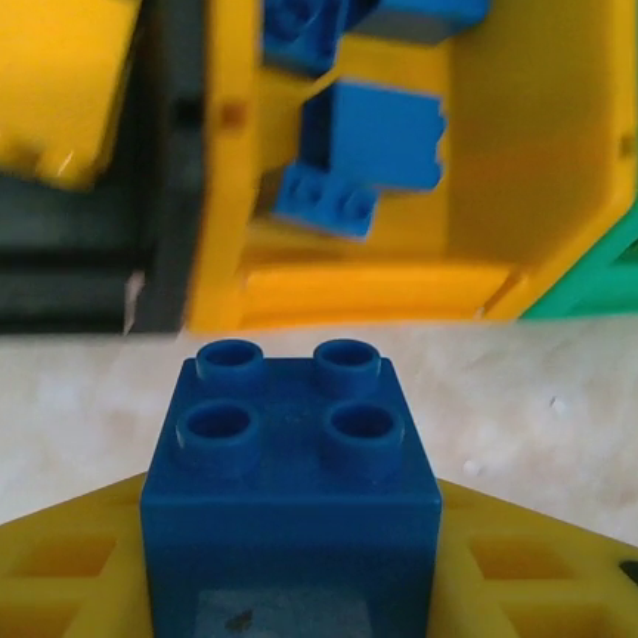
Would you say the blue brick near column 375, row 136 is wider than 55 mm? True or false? False.
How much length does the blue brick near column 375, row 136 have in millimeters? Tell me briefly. Roughly 46 mm at its longest.
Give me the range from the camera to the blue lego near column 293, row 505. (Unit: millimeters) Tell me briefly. 65 mm from the camera.
